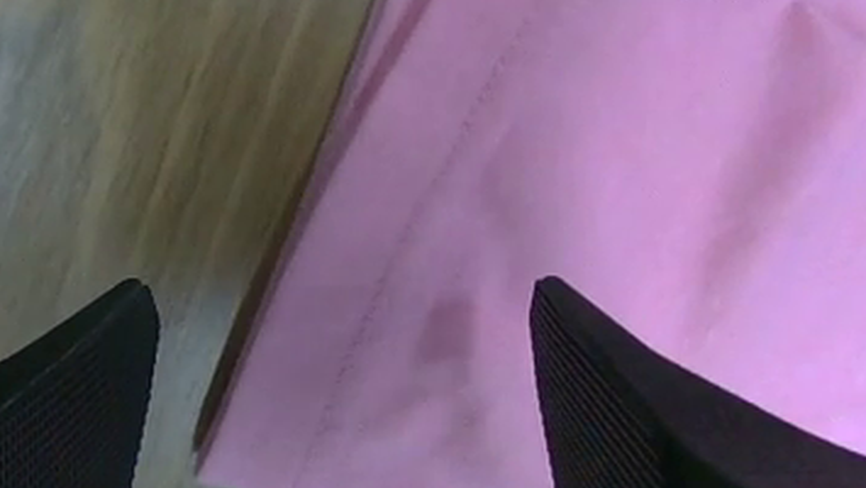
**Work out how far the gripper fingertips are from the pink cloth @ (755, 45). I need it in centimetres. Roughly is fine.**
9 centimetres

